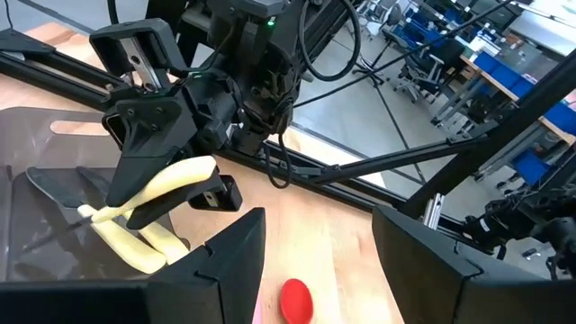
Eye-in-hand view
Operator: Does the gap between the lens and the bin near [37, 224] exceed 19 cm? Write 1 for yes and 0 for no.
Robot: 1
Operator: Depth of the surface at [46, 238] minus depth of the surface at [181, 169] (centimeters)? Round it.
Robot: 9 cm
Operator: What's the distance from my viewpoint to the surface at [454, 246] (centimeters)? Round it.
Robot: 7 cm
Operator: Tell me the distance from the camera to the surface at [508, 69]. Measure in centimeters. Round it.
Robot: 360 cm
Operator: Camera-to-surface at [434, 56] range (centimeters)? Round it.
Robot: 462 cm
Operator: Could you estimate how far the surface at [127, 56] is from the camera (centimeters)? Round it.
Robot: 20 cm
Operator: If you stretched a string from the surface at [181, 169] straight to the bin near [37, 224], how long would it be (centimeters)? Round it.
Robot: 21 cm
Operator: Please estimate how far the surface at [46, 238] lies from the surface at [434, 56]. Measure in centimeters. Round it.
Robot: 535 cm
